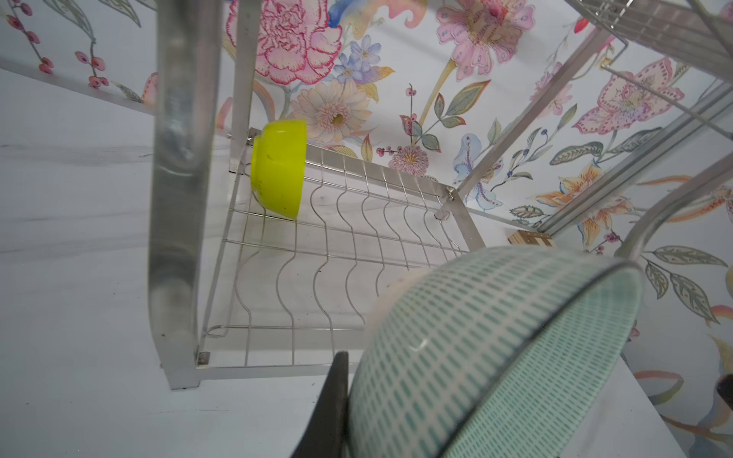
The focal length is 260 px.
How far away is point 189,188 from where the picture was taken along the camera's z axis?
0.113 m

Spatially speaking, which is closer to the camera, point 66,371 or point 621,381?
point 66,371

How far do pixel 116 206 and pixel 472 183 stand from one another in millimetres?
505

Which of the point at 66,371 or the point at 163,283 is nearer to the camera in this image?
the point at 163,283

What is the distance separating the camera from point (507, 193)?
0.651 meters

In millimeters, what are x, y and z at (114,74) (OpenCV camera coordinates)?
(-376, -210, 389)

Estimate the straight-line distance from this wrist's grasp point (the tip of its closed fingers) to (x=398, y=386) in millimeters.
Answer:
40

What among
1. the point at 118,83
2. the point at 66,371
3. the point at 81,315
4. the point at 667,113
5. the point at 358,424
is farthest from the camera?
the point at 667,113

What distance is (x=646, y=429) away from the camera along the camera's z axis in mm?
406

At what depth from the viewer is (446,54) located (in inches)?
16.50

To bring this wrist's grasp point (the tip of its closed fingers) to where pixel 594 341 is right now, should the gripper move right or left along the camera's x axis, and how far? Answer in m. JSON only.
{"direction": "right", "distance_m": 0.091}

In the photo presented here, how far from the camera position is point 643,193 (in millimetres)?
566

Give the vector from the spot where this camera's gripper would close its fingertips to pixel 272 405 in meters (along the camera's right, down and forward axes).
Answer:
(-0.081, 0.103, 0.138)

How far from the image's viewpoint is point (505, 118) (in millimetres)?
510

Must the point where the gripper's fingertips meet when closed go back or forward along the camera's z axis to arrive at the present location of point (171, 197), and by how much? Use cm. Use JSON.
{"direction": "forward", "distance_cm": 1.8}

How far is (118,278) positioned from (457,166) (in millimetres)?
584

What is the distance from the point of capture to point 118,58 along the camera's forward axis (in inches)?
14.84

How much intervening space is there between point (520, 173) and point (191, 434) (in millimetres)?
703

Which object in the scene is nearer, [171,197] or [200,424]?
[171,197]

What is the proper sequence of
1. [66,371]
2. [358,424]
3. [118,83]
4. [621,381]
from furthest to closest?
[621,381] > [118,83] > [66,371] > [358,424]

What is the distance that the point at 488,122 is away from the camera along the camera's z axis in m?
0.514

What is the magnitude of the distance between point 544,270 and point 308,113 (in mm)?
466

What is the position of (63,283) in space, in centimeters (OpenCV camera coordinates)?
(-26.2, 5.0, 22.5)

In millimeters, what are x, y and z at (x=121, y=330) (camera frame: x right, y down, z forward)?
(-208, 87, 222)

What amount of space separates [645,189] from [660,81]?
0.698 ft

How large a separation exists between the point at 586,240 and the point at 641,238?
0.502 m

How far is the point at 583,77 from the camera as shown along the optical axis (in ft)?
1.511
